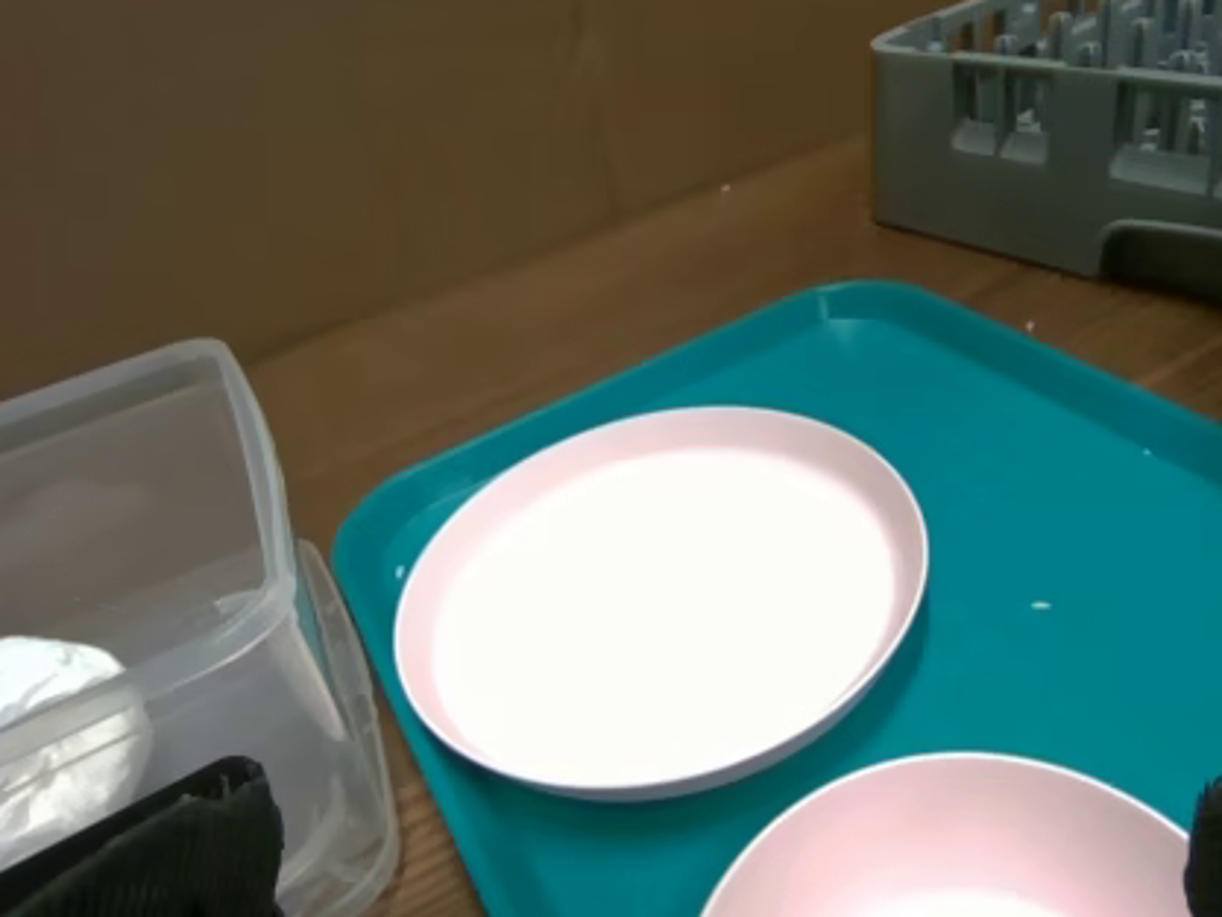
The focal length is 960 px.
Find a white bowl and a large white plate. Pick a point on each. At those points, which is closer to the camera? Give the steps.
White bowl: at (965, 877), depth ≈ 22.7 cm
Large white plate: at (666, 587), depth ≈ 34.8 cm
Compare the depths: 22.7 < 34.8
Closer to the camera: white bowl
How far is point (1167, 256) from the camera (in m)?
0.468
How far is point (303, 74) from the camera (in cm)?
52.2
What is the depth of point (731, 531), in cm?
36.6
